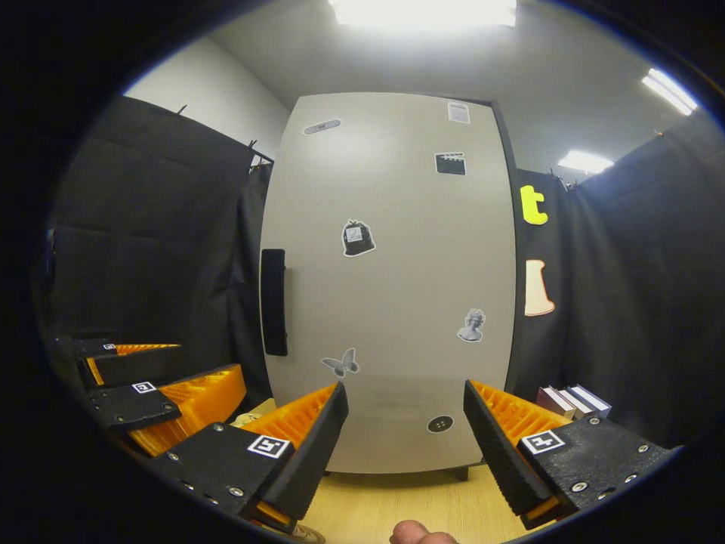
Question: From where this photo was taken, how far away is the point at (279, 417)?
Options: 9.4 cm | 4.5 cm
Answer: 9.4 cm

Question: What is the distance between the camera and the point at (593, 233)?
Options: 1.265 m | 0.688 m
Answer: 0.688 m

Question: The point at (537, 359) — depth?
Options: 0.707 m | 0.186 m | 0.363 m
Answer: 0.707 m

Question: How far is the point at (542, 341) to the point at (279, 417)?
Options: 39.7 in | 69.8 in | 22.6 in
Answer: 39.7 in

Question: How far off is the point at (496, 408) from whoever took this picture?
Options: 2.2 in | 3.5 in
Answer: 3.5 in

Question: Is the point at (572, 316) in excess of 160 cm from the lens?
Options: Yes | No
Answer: No

